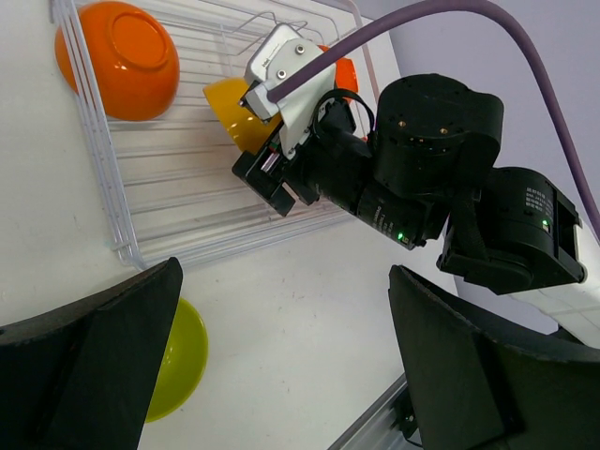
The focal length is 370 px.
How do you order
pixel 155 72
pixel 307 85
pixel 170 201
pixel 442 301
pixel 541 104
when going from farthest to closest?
pixel 541 104, pixel 170 201, pixel 155 72, pixel 307 85, pixel 442 301

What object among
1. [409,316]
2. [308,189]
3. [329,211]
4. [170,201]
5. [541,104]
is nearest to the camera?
[409,316]

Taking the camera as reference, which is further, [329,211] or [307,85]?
[329,211]

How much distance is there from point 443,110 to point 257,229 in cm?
32.8

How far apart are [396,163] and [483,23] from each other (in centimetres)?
72.0

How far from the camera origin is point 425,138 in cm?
19.1

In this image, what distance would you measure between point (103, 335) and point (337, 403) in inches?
20.32

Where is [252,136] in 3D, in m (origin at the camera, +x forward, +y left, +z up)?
(0.360, 0.045, 0.089)

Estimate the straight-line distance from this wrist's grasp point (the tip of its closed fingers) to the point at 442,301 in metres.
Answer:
0.067

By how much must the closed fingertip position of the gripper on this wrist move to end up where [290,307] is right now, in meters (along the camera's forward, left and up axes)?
(0.358, 0.006, -0.094)

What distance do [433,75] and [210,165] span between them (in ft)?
1.009

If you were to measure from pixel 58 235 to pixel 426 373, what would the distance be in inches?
13.58

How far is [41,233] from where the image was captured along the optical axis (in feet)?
1.065

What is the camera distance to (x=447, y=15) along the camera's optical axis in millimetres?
781

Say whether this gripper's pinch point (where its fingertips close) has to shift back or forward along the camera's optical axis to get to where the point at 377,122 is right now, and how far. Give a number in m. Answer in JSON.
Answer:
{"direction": "forward", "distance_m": 0.061}

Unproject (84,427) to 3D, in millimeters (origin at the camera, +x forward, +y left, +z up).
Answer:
(85, 50, -47)

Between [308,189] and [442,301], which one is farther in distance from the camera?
[308,189]

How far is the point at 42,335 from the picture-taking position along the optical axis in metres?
0.074

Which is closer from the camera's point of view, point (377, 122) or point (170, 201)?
point (377, 122)

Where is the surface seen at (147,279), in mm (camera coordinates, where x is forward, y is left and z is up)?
(119, 49, -17)

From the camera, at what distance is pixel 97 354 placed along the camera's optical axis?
8.9cm

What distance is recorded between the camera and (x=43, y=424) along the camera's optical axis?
7.2cm

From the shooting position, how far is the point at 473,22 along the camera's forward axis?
0.750 m

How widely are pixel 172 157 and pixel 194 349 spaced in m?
0.214

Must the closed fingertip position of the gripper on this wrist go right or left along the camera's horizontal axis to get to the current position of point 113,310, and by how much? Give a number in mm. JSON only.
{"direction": "left", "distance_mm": 43}

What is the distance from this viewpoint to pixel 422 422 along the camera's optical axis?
0.355ft

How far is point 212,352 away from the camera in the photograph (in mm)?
418
